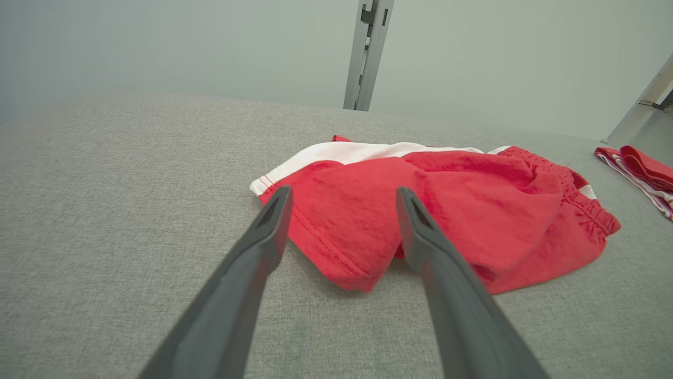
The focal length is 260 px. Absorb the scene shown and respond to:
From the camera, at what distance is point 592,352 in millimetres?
166

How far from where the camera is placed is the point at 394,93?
715mm

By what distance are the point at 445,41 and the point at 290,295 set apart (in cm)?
71.0

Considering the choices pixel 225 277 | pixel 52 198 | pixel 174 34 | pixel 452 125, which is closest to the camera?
pixel 225 277

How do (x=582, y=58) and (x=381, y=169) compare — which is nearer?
(x=381, y=169)

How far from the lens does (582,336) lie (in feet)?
0.566

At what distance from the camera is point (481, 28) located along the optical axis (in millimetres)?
632

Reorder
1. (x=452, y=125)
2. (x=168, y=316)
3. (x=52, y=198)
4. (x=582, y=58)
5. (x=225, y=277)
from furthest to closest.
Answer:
(x=582, y=58)
(x=452, y=125)
(x=52, y=198)
(x=168, y=316)
(x=225, y=277)

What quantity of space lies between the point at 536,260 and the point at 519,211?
0.040 meters

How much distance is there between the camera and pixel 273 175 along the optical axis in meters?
0.213

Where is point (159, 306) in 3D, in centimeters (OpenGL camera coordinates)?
(-10.8, -7.6, -15.1)

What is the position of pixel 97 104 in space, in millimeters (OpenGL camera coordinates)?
(-324, 104, -333)

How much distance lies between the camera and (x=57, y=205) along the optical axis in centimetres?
19.3

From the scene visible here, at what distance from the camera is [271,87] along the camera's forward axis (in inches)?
25.97

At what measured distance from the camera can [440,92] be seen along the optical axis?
0.726m

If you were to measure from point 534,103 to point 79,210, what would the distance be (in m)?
1.042

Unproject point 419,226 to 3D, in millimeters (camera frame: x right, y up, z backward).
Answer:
(27, -15, -83)

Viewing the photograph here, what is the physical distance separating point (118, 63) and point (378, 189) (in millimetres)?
727

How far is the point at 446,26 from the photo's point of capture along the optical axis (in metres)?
0.621

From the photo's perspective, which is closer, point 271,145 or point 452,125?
point 271,145

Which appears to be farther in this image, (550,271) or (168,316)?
(550,271)

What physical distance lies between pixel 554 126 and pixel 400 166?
0.962m

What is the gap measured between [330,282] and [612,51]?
1067 millimetres
